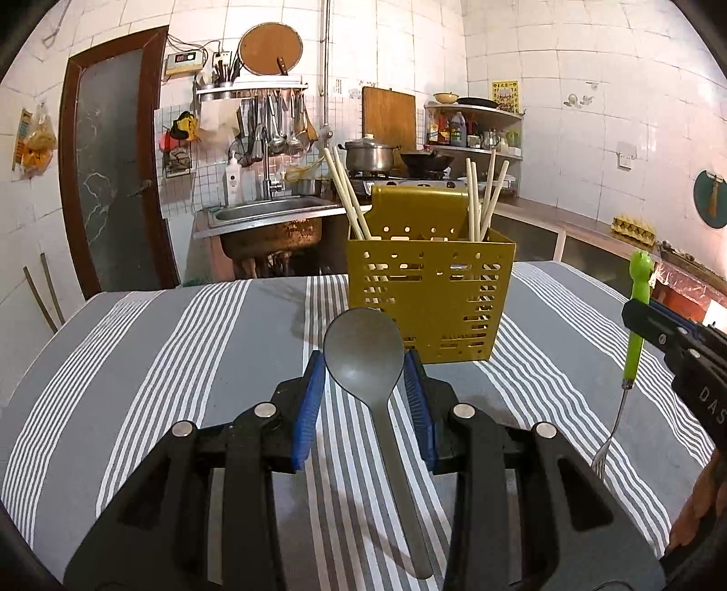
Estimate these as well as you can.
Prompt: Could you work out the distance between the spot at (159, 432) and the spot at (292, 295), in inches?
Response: 10.2 in or so.

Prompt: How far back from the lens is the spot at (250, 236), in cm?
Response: Close to 101.4 cm.

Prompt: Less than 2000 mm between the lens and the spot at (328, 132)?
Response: Yes

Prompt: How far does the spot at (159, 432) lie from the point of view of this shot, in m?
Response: Somewhere near 0.173 m.

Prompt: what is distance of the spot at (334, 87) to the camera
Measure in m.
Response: Roughly 1.355 m from the viewpoint.

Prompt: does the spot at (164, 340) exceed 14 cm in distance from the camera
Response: Yes

